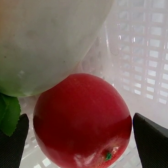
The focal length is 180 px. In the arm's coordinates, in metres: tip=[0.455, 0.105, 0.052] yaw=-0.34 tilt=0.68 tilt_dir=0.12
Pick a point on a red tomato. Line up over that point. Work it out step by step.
Red tomato: at (81, 121)
Where the gripper would land: (78, 115)
Offset right in the picture ≈ -0.015 m
Offset up in the picture ≈ 0.020 m, ignoring height (the point only appears below the landing spot because of the viewpoint)
Picture right, in the arm's axes = (cos(yaw), sin(yaw)) = (cos(-0.34), sin(-0.34)) = (0.943, -0.333)
Picture up, in the arm's axes = (-sin(yaw), cos(yaw)) = (0.333, 0.943)
Move = offset right × picture right + offset up × picture up = -0.015 × (0.943, -0.333) + 0.020 × (0.333, 0.943) = (-0.007, 0.024) m
New position = tip + move = (0.455, 0.105) + (-0.007, 0.024) = (0.448, 0.129) m
Distance to move = √((-0.007)² + 0.024²) = 0.025 m
Already lined up (within 0.02 m)? 0.025 ≥ 0.02, so no
